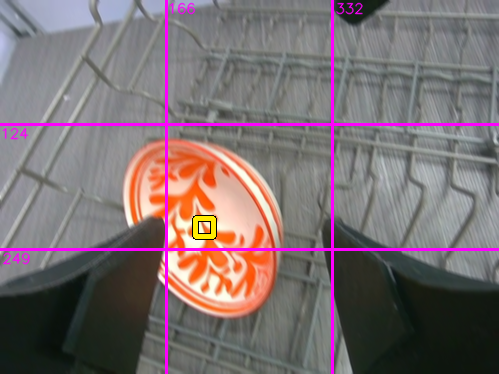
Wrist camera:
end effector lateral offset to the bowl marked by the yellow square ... Left 3.0 centimetres.
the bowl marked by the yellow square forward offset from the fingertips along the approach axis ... 4.3 centimetres.
